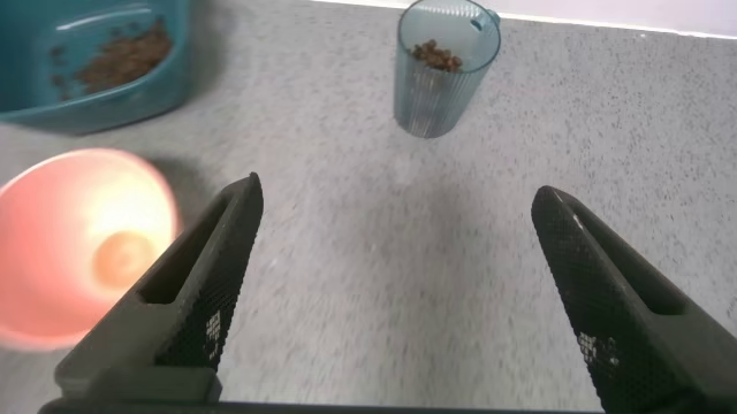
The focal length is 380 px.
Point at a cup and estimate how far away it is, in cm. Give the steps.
Location: (443, 81)
Edge pixels: (395, 66), (486, 71)
Span in pixels = √((486 - 395)² + (71 - 66)²) = 91 px
True span ≈ 7.6 cm
Distance from the camera = focal length × true span / span in pixels = 380 × 7.6 / 91 = 31.7 cm
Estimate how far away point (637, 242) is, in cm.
35.7
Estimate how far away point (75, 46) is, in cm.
41.9
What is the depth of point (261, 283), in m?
0.334
